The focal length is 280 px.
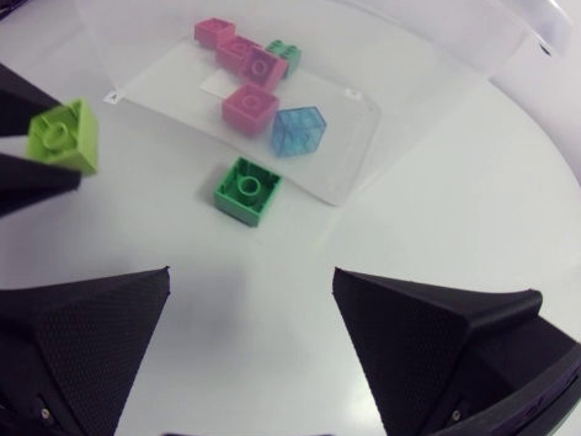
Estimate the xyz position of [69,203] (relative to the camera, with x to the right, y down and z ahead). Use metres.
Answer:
(-0.159, -0.008, 0.157)

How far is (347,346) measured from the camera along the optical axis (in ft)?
0.529

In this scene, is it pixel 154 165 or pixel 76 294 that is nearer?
pixel 76 294

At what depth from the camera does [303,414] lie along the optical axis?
139 mm

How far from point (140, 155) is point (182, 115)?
47 millimetres

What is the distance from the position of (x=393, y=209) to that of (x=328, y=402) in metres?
0.145

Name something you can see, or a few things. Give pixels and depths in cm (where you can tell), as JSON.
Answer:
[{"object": "clear plastic container", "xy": [351, 132]}, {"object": "green brick", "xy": [246, 191], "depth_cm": 17.6}]

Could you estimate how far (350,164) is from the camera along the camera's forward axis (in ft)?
0.626

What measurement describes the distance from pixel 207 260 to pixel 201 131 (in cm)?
10.3

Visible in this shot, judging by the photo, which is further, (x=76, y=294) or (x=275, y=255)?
(x=275, y=255)

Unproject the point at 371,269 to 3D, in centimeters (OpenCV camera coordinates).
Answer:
(5.6, 3.5, 18.6)

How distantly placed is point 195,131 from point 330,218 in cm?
12.3

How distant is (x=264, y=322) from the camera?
0.158 metres

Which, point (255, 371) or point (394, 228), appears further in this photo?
point (394, 228)

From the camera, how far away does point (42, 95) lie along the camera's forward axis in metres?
0.080

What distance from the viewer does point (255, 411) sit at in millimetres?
135

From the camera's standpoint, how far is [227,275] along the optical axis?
0.165 m

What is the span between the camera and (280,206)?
19.1cm
